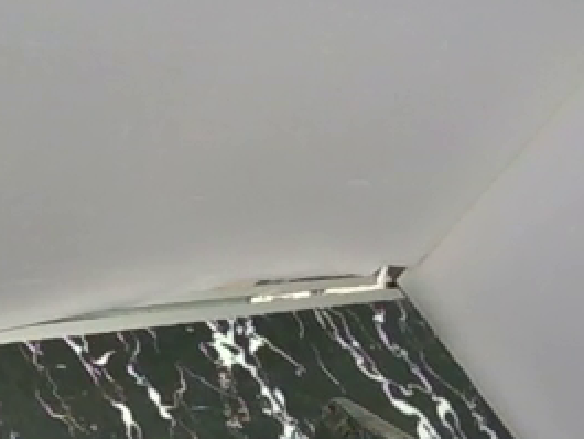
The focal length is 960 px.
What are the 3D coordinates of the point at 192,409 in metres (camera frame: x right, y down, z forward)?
(-0.074, 0.141, 0.703)

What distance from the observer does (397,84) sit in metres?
0.743

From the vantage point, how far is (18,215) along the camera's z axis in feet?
1.963

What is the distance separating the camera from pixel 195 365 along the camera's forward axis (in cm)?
74.0

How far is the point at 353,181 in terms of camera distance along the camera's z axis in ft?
2.680

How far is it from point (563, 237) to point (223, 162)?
14.04 inches

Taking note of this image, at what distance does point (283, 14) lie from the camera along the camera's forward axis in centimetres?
61.4

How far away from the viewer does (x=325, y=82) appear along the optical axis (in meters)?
0.693

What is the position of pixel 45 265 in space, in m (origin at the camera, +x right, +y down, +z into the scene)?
(-0.173, 0.032, 0.654)

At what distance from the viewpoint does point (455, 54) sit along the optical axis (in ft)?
2.478

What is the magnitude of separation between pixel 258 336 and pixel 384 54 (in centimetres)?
25.1

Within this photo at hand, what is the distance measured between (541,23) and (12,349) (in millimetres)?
465

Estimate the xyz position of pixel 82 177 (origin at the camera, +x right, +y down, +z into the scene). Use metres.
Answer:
(-0.136, -0.028, 0.611)

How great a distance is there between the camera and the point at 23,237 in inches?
24.38

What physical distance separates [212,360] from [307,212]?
149 millimetres

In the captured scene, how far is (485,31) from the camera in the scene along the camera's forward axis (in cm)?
75.7
